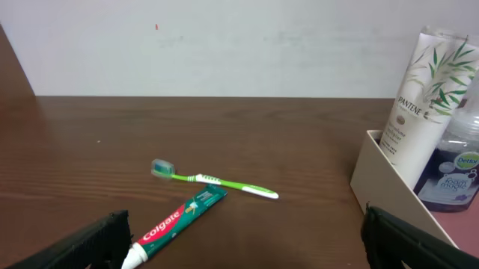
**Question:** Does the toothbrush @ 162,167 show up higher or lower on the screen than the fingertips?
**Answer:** The toothbrush @ 162,167 is higher in the photo.

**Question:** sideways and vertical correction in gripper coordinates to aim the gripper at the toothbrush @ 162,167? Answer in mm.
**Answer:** It's 116 mm to the left and 128 mm down in the gripper's frame.

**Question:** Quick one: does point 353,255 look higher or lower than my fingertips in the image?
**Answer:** In the image, point 353,255 appears lower than the fingertips.

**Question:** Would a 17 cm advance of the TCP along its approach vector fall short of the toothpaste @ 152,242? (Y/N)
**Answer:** N

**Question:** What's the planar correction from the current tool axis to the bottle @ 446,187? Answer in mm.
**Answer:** To line the gripper up with the bottle @ 446,187 in its own frame, it should move 242 mm to the right and 109 mm down.

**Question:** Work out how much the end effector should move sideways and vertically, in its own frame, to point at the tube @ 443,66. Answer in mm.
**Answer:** In the gripper's own frame, pointing the fingers straight at the tube @ 443,66 calls for a shift of 175 mm to the right and 34 mm up.

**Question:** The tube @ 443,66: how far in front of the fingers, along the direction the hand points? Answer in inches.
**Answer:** Around 5.6 in to go.

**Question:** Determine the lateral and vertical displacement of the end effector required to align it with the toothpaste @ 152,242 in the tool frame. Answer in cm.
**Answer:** The in-plane displacement from the gripper axis to the toothpaste @ 152,242 amounts to 9.3 cm to the left and 14.0 cm down.

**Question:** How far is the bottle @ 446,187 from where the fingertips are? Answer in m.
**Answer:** 0.308 m, roughly.

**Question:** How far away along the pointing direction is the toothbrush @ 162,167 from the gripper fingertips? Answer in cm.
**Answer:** The toothbrush @ 162,167: 22.8 cm.

